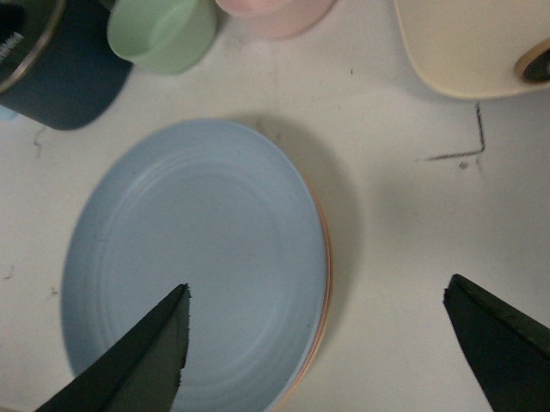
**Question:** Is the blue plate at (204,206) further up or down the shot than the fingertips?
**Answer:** up

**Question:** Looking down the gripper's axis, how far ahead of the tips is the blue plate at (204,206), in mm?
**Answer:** 174 mm

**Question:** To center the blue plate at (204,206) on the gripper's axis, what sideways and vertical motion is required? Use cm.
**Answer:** left: 6.7 cm, then down: 7.1 cm

